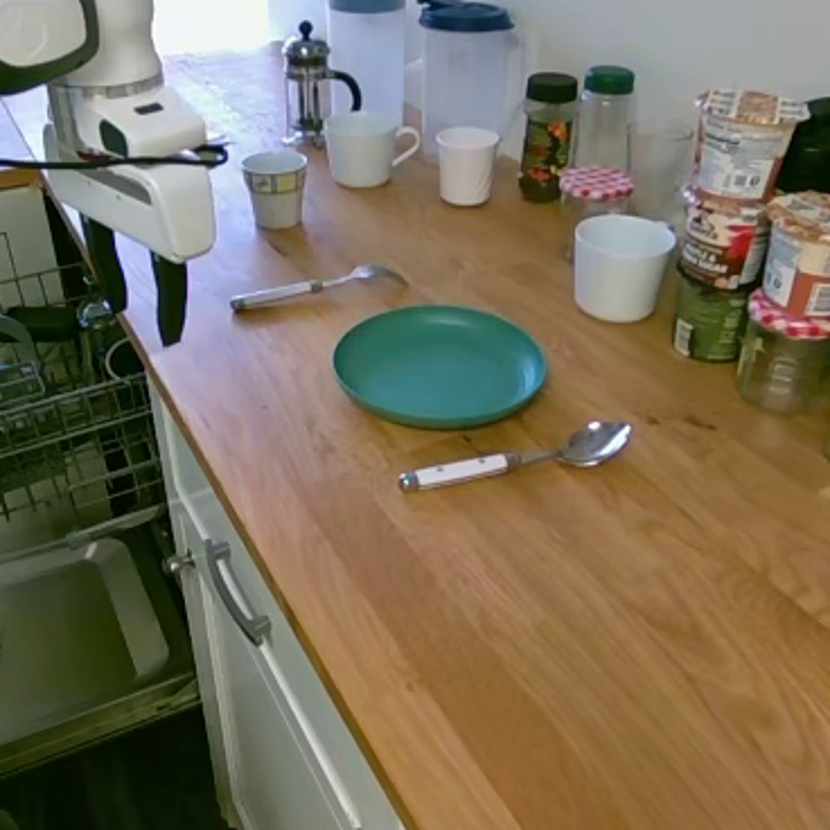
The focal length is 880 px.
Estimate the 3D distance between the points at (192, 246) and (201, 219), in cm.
2.2
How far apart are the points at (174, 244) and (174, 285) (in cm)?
7.0
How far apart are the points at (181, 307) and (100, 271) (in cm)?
10.1
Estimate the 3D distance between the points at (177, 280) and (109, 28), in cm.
19.7
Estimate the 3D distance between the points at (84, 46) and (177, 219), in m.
0.13
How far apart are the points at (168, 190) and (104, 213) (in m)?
0.11
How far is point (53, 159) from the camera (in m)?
0.75
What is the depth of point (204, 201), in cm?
65.8
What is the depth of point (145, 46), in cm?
64.5
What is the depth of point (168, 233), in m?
0.65
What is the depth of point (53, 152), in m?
0.74
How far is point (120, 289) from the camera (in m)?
0.80
